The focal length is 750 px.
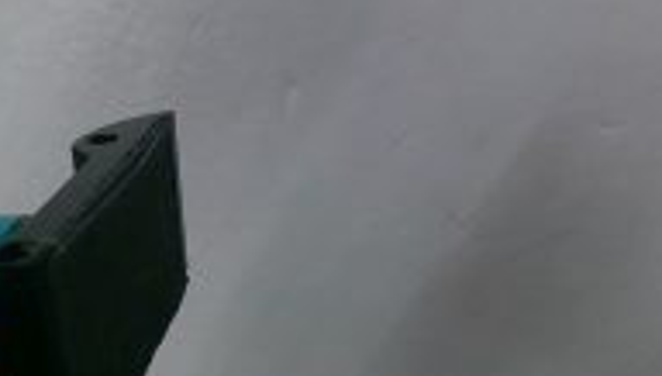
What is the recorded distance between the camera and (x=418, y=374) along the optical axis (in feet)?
0.570

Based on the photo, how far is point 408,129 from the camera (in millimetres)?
155

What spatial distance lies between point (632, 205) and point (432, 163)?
4.2 cm

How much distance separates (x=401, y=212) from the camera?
0.530 ft

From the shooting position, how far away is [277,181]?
0.541 ft

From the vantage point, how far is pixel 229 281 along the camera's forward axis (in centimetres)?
17.6

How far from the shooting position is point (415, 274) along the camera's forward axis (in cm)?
16.6

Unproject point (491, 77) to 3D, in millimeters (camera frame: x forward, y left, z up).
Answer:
(148, -32, 22)

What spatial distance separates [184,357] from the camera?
187 mm

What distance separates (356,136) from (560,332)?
0.202 ft

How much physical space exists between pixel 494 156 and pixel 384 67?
0.029 metres

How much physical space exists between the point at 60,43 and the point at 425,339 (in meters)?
0.105

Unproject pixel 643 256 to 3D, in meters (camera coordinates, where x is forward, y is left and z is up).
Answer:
(0.154, -0.065, -0.014)

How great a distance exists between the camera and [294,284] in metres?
0.173

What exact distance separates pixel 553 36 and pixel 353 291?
7.1 cm

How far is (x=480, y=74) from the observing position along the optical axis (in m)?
0.148

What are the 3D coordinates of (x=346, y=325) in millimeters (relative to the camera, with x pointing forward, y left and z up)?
(173, -4, -31)
